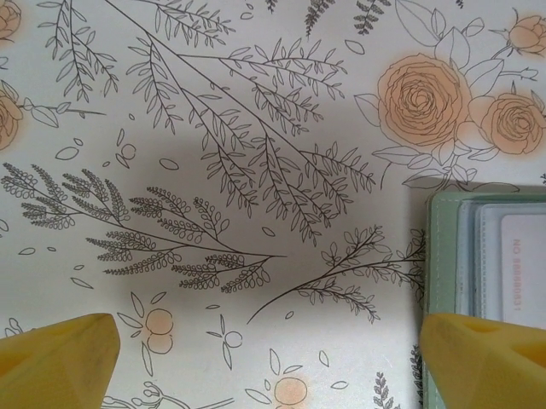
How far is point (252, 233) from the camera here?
5.19 inches

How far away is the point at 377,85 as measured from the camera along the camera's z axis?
137 millimetres

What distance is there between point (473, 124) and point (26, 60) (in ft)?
0.603

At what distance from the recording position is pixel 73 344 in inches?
2.69

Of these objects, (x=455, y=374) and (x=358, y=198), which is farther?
(x=358, y=198)

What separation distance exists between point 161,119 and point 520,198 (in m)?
0.152

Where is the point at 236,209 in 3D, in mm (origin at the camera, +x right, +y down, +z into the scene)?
(-16, 2, 132)

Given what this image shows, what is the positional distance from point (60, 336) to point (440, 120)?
0.485ft

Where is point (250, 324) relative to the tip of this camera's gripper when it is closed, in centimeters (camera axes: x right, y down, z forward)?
(-1.2, 1.2, 3.7)

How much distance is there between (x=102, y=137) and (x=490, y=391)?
0.146m

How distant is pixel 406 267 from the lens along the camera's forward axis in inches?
5.30

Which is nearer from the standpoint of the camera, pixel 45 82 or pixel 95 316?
pixel 95 316

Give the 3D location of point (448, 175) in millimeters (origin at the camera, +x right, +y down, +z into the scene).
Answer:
(72, -12, 137)

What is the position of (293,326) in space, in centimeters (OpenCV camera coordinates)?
(0.7, 4.8, 13.1)

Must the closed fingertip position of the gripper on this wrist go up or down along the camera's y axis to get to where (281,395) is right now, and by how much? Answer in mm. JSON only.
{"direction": "down", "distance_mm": 41}

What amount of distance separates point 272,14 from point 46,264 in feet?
0.440

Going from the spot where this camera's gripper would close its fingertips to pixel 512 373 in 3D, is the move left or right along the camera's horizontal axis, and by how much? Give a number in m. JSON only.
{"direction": "right", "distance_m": 0.046}

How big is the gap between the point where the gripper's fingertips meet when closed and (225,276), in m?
0.043

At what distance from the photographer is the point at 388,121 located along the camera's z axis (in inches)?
5.39

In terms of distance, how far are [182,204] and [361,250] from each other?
0.242 feet

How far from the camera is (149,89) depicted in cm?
13.2

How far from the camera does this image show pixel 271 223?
0.132 meters

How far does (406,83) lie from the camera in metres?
0.138

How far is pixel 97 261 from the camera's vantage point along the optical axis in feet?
0.420
